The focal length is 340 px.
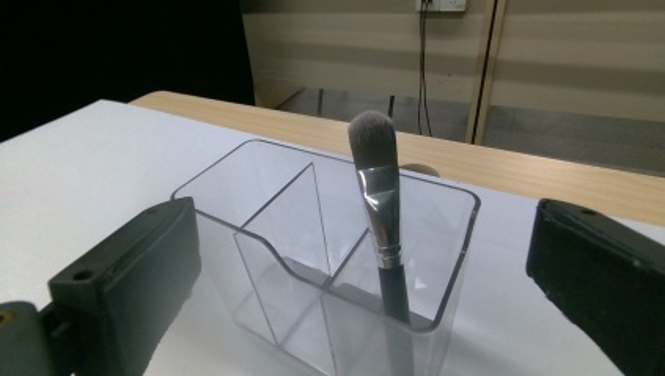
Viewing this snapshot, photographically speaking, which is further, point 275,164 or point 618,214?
point 618,214

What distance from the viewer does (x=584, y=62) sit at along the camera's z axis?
3.668 ft

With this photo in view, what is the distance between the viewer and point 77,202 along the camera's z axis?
34.0cm

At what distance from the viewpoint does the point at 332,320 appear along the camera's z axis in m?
0.14

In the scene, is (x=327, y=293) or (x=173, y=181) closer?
(x=327, y=293)

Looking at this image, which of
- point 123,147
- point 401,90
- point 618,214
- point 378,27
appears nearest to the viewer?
point 618,214

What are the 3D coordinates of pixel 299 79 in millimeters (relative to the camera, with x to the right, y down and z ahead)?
(-160, -526, 1652)

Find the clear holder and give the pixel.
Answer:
(258, 235)

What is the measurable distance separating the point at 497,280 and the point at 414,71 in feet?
4.22

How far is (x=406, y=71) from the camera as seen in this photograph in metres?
1.39

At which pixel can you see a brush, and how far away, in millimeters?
(381, 211), 153 millimeters

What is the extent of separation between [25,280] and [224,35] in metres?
1.13

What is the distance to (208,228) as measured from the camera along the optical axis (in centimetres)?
15.3

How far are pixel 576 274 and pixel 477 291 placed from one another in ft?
0.53

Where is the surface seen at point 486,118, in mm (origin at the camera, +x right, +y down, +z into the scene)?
(624, -280, 1378)

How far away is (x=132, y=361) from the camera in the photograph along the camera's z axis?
0.201 ft

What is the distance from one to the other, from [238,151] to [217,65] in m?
1.16

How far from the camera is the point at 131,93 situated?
97.0cm

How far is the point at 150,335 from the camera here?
6.6cm
